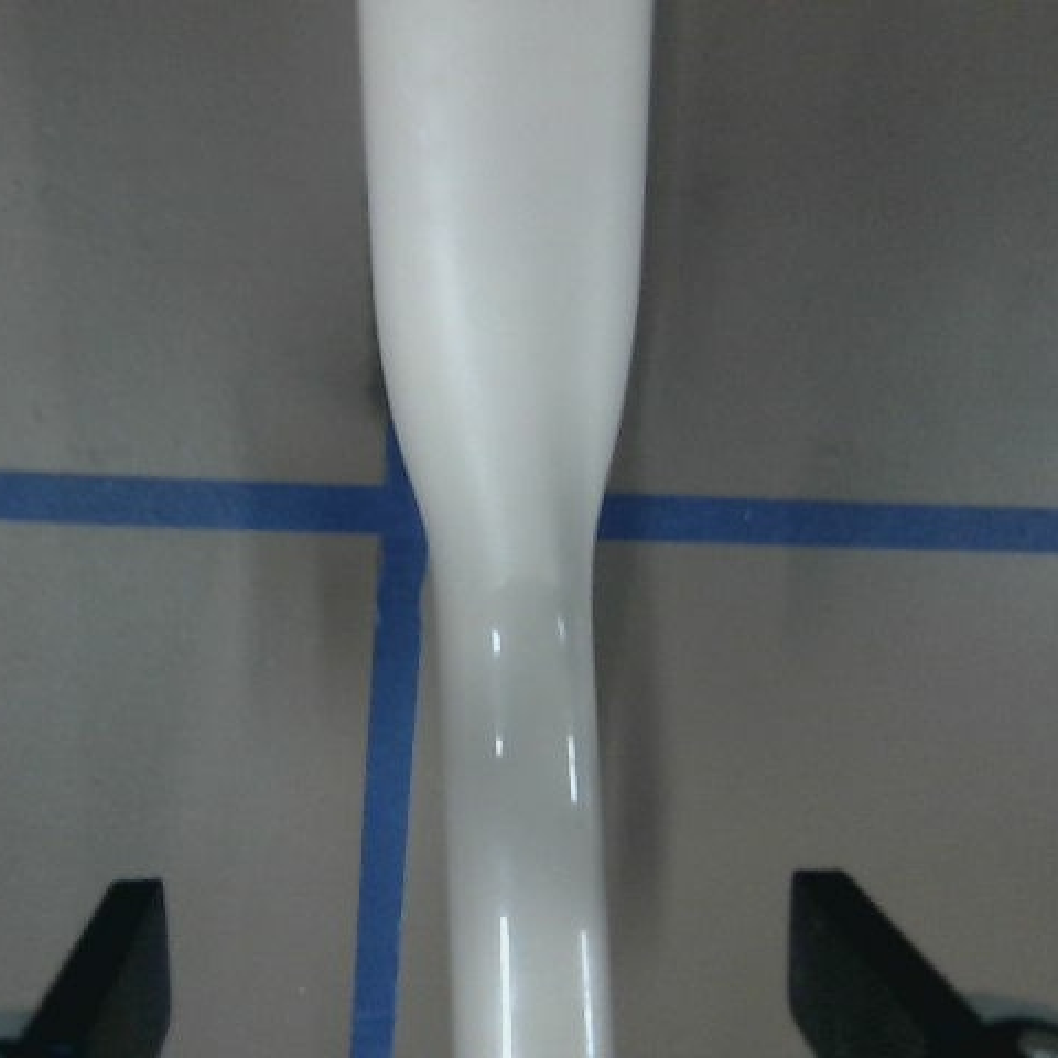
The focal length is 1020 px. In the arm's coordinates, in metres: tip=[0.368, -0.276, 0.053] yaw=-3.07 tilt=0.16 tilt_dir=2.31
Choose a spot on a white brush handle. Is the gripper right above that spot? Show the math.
White brush handle: pixel (505, 104)
Spot straight below the gripper: (476, 904)
Gap right in the picture ≈ 0.003 m
Gap up in the picture ≈ 0.117 m
Picture right, in the arm's axes = (cos(yaw), sin(yaw)) = (cos(-3.07), sin(-3.07)) = (-0.997, -0.072)
Picture up, in the arm's axes = (-sin(yaw), cos(yaw)) = (0.072, -0.997)
Move = gap right * picture right + gap up * picture up = 0.003 * (-0.997, -0.072) + 0.117 * (0.072, -0.997) = (0.005, -0.117) m
Goal = tip + move = (0.368, -0.276) + (0.005, -0.117) = (0.373, -0.393) m
Length of the move = sqrt(0.005^2 + (-0.117)^2) = 0.117 m
Lined up (within 0.02 m)? 0.117 >= 0.02, so no
